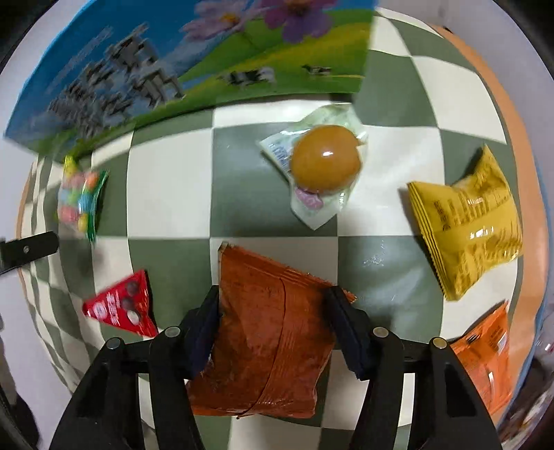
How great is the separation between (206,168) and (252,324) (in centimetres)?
9.7

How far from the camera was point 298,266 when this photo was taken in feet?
0.387

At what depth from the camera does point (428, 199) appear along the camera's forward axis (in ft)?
0.329

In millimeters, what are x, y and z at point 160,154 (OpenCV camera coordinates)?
(-84, -59, 133)

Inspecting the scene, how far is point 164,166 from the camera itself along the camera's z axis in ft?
0.433

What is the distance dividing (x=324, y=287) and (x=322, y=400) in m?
0.094

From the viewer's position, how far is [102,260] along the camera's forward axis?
5.92 inches

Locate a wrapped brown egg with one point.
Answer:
(322, 163)

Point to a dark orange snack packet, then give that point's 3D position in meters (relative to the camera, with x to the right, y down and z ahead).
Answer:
[267,332], at (-0.004, 0.050, 0.102)

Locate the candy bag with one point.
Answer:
(194, 62)

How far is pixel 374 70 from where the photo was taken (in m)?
0.109

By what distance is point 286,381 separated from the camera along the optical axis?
97mm

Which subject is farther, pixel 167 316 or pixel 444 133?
pixel 167 316

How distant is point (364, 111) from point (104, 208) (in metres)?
0.220

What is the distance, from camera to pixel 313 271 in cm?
11.7

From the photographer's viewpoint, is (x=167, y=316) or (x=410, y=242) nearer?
(x=410, y=242)

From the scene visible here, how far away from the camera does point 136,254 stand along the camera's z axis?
5.51 inches

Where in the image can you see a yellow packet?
[467, 228]

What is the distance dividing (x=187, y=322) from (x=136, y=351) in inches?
1.09

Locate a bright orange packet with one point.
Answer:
(484, 360)

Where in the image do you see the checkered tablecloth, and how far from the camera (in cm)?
(166,194), 13.2 cm

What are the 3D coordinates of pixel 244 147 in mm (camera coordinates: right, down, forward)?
(-19, -53, 123)
